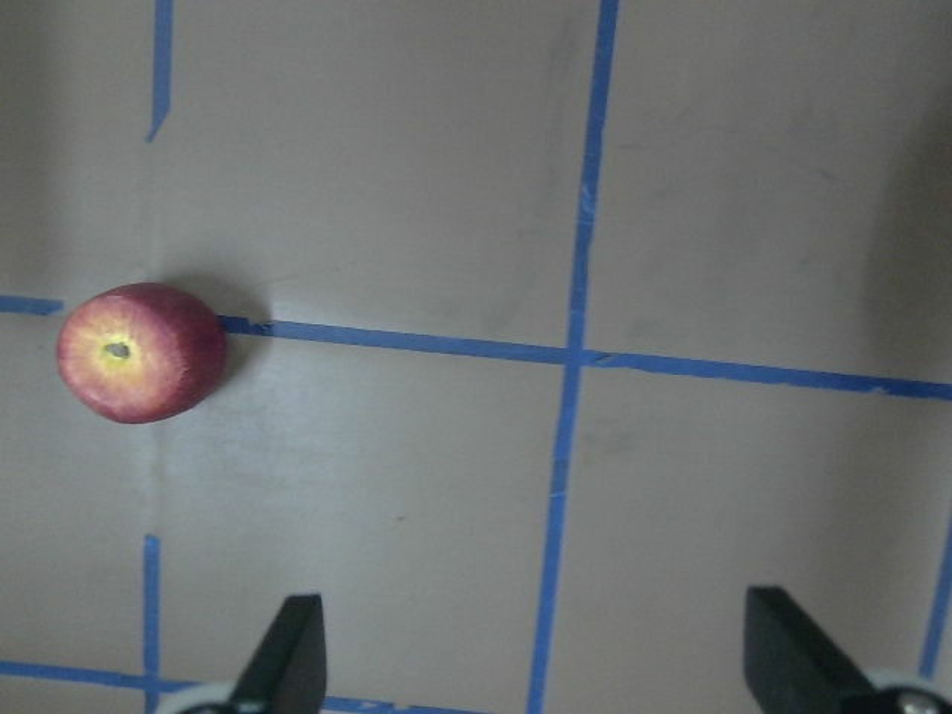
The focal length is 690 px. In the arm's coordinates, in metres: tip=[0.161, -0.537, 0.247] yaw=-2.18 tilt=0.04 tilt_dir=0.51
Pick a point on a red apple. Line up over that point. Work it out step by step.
Red apple: at (140, 350)
Going straight down, the gripper lands at: (514, 414)
Offset right in the picture ≈ -0.188 m
Offset up in the picture ≈ 0.048 m
Picture right, in the arm's axes = (cos(yaw), sin(yaw)) = (cos(-2.18), sin(-2.18)) = (-0.572, -0.820)
Picture up, in the arm's axes = (-sin(yaw), cos(yaw)) = (0.820, -0.572)
Move = offset right · picture right + offset up · picture up = -0.188 · (-0.572, -0.820) + 0.048 · (0.820, -0.572) = (0.147, 0.127) m
New position = tip + move = (0.161, -0.537) + (0.147, 0.127) = (0.308, -0.410) m
Length of the move = √(0.147² + 0.127²) = 0.194 m
Already lined up (within 0.02 m)? 0.194 ≥ 0.02, so no
